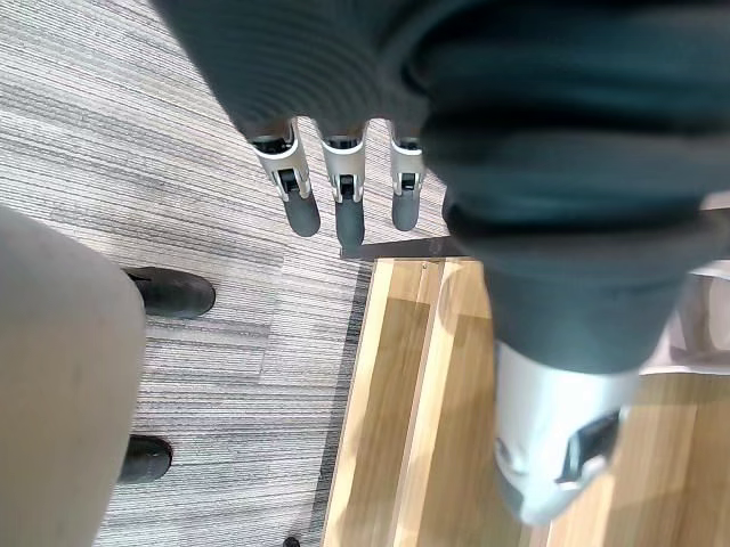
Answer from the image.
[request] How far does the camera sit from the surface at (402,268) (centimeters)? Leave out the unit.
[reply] 56.0
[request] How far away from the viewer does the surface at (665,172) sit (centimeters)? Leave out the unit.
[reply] 4.9
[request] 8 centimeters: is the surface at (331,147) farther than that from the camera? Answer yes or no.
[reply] yes
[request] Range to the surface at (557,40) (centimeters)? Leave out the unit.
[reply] 4.5
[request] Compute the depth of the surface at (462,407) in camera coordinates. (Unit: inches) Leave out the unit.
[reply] 15.4
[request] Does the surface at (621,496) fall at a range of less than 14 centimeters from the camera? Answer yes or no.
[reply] no
